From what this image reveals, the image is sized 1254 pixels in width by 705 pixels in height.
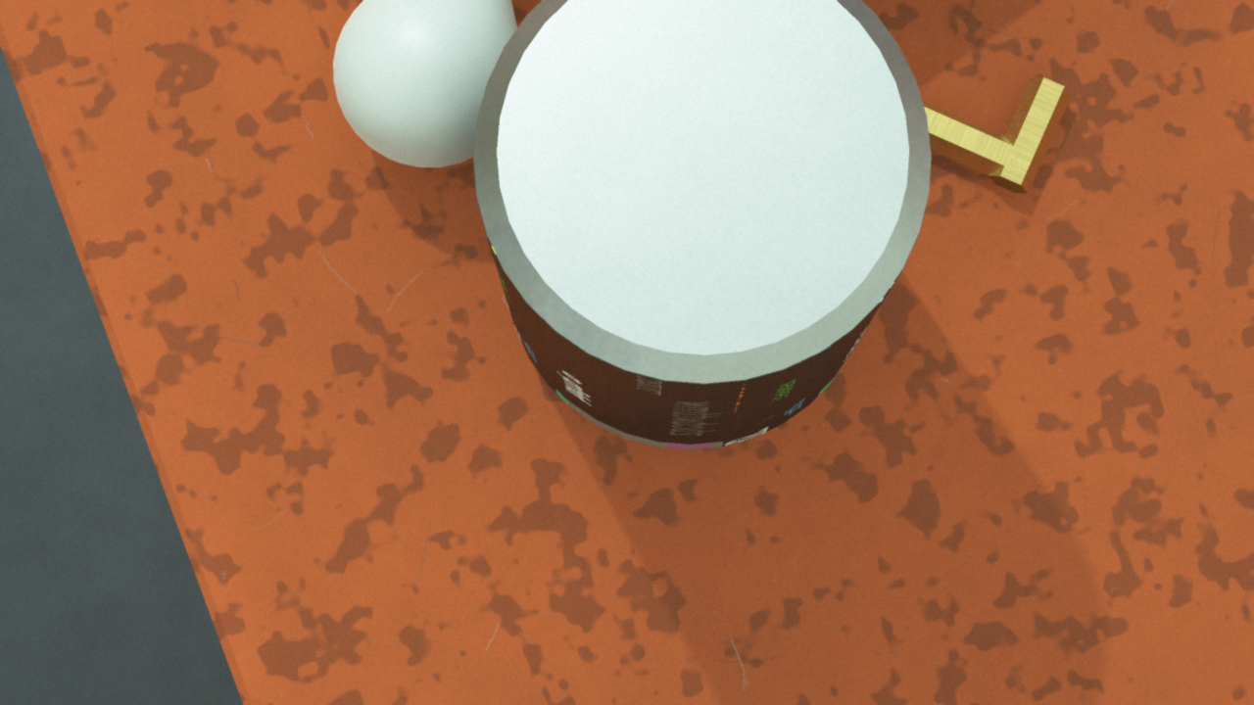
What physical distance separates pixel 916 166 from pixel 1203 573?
142mm

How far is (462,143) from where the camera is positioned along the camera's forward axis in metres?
0.479

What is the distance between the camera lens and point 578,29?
0.396m

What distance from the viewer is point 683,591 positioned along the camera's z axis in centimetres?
49.3

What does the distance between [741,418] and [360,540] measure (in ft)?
0.300

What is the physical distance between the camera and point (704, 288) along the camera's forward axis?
1.279 ft

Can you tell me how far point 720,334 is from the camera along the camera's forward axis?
0.389 metres

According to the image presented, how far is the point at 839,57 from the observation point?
0.395m

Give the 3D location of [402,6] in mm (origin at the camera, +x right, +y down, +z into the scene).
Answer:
(-43, -67, 474)

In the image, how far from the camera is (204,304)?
50.1cm

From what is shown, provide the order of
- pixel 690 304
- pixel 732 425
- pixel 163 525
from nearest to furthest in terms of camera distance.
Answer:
pixel 690 304 < pixel 732 425 < pixel 163 525

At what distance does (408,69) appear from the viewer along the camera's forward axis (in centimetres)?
47.0

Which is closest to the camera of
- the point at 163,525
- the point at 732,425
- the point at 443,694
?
the point at 732,425

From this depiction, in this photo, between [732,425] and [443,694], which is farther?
[443,694]

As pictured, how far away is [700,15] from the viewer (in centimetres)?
39.6

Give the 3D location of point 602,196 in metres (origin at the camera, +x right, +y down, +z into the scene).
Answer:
(-0.004, -0.025, 0.392)

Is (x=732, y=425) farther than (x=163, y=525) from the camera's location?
No

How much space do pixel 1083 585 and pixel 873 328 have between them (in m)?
0.066

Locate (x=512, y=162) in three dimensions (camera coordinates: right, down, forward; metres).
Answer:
(-0.018, -0.030, 0.393)

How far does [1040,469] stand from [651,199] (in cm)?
14.0

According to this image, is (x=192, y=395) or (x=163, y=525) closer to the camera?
(x=192, y=395)

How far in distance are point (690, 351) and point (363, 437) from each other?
12.7cm

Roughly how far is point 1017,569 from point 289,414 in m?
0.150
